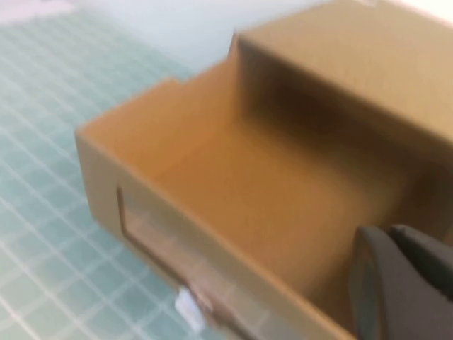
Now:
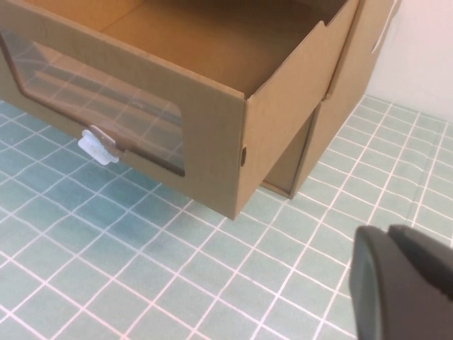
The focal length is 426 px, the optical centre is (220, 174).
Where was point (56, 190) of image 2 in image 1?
[122, 295]
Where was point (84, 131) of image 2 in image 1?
[182, 287]
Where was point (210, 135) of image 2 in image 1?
out of view
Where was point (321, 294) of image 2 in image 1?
out of view
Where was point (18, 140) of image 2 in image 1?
[88, 224]
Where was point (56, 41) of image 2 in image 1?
[186, 232]
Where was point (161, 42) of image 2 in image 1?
[253, 166]
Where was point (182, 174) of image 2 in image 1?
out of view
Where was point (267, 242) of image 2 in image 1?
out of view
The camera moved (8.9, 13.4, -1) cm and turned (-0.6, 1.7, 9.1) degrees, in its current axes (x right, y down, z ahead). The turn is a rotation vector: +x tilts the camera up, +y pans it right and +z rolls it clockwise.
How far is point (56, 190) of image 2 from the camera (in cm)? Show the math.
In image 1: (122, 295)
Lens distortion: small
Corrected for the turn = (122, 295) rotated by (0.6, -1.7, -9.1) degrees = (129, 306)
Disparity in y = 306 − 190 = 116 px
Pixels from centre = 306 − 174 = 132 px
Depth = (focal length × move down − pixels from centre × move ahead) ÷ disparity = (426 × 13.4 − 132 × (-1)) ÷ 116 = (5708.4 − (-132)) ÷ 116 = 5840.4 ÷ 116 = 50.3 cm
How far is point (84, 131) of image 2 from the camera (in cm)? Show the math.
In image 1: (182, 287)
Lens distortion: small
Corrected for the turn = (182, 287) rotated by (0.6, -1.7, -9.1) degrees = (187, 288)
Disparity in y = 288 − 131 = 157 px
Pixels from centre = 288 − 174 = 114 px
Depth = (focal length × move down − pixels from centre × move ahead) ÷ disparity = (426 × 13.4 − 114 × (-1)) ÷ 157 = (5708.4 − (-114)) ÷ 157 = 5822.4 ÷ 157 = 37.1 cm
